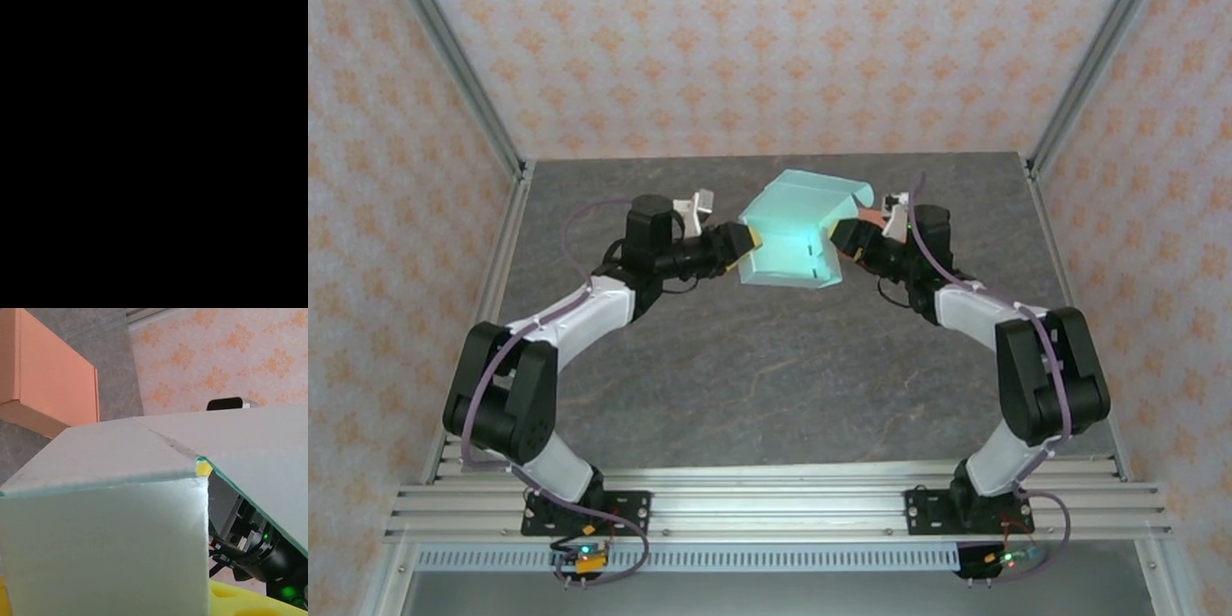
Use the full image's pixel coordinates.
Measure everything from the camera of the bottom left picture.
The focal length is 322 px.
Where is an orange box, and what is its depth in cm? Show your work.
Pixel: (42, 372)
Edges: (42, 323), (42, 434)
Span in the image = 434 - 323 = 111 px
Actual span ~ 11.9 cm
Distance = focal length * actual span / span in the image = 322 * 11.9 / 111 = 34.5 cm
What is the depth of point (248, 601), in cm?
7.2
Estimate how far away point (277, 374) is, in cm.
63.3
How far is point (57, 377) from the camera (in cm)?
35.4
